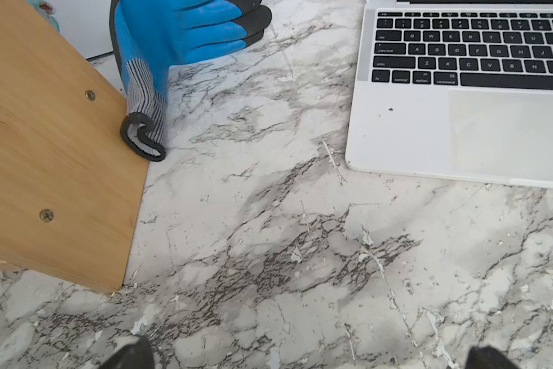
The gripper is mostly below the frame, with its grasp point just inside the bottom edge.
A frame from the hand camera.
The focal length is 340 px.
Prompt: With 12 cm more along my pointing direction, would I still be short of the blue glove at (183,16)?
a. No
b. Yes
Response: b

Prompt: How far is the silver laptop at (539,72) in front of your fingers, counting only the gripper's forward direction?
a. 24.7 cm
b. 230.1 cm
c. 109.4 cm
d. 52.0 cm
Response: a

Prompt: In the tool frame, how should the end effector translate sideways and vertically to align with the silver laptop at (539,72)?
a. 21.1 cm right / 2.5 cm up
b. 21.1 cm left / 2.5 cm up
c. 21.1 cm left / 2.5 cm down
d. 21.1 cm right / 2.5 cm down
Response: a

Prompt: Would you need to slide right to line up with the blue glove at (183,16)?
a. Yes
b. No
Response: b

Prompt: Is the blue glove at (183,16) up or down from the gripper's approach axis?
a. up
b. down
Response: a

